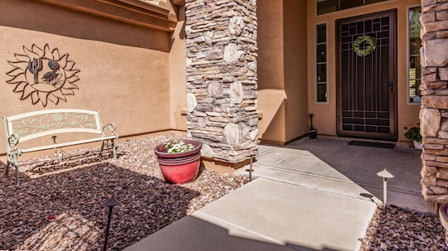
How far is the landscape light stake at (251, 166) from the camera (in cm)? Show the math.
Endpoints: (252, 154), (250, 181)
Actual span ~ 33.4 cm
Apparent span = sqrt((252 - 250)**2 + (181 - 154)**2) = 27 px
Focal length ~ 250 px
Depth = focal length * actual span / apparent span = 250 * 33.4 / 27 = 309.3 cm
